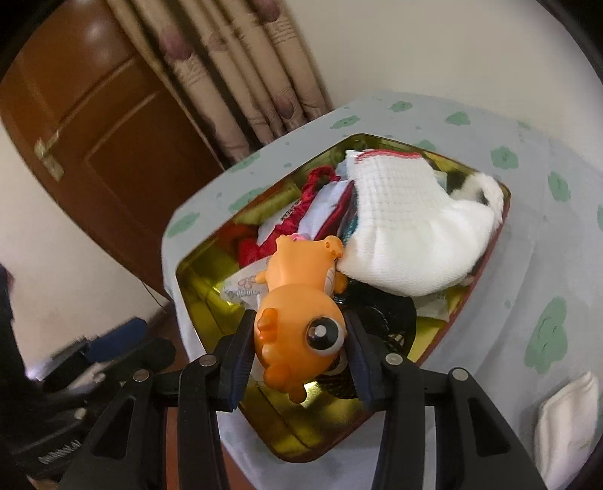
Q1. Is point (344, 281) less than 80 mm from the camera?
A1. no

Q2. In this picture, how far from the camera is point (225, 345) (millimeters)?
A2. Its depth is about 88 mm.

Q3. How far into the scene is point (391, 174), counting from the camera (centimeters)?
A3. Roughly 12.1 cm.

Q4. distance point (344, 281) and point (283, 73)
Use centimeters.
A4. They're about 72.6 cm apart.

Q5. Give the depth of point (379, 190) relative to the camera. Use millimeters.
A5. Around 121 mm.

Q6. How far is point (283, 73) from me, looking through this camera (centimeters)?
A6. It's 55.7 cm away.

